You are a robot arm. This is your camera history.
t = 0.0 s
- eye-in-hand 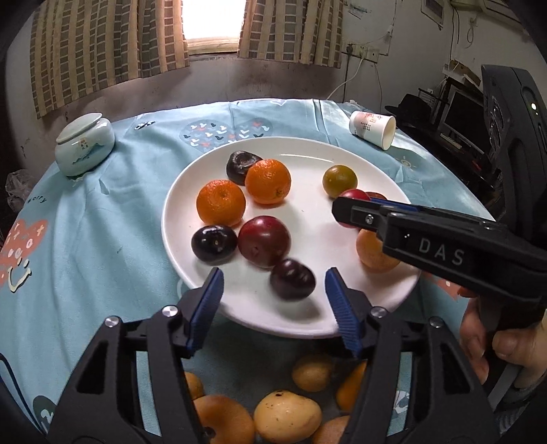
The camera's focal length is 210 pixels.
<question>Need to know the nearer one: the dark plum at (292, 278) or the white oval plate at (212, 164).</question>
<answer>dark plum</answer>
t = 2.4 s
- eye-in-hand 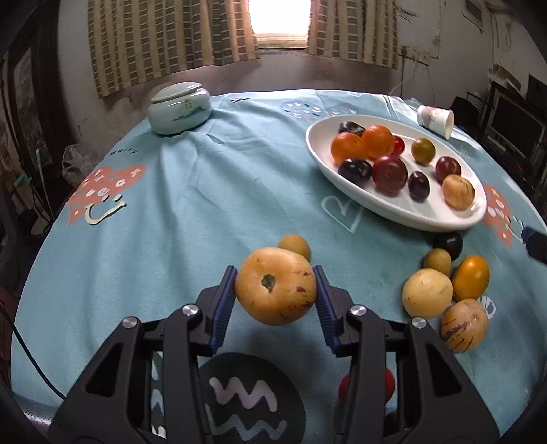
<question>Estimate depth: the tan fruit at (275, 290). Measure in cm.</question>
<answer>9.7</answer>
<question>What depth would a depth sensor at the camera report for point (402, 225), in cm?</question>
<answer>17.5</answer>
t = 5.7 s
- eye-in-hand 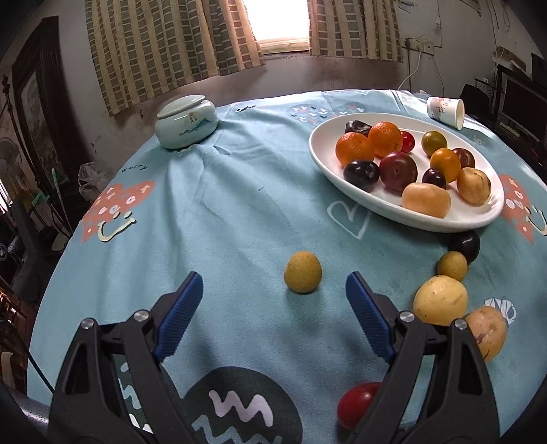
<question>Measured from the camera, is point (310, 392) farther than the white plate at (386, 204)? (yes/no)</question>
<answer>no</answer>
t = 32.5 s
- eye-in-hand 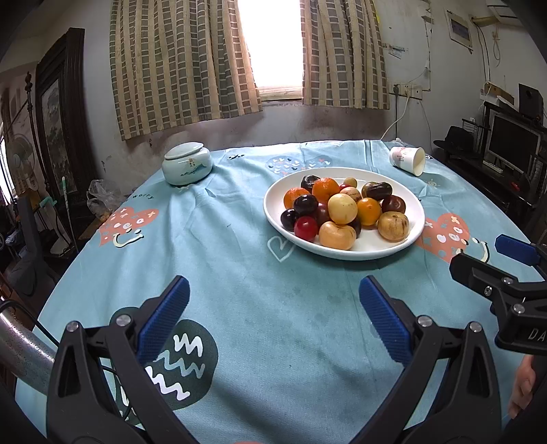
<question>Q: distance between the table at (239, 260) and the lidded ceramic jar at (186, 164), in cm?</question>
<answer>31.6</answer>
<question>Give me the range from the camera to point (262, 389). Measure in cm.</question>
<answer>13.2</answer>
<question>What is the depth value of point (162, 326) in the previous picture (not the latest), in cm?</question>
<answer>6.7</answer>
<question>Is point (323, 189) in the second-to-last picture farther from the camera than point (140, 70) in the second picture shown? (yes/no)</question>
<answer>no</answer>
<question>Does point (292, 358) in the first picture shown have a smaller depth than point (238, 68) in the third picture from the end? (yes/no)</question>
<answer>yes</answer>
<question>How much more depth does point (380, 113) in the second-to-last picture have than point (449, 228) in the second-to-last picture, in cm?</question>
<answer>16.8</answer>
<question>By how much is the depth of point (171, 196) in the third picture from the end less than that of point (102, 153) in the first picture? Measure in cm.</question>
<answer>5.9</answer>
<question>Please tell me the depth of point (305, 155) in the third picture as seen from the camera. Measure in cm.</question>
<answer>26.4</answer>
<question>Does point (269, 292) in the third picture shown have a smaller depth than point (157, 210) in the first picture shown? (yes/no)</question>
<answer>yes</answer>
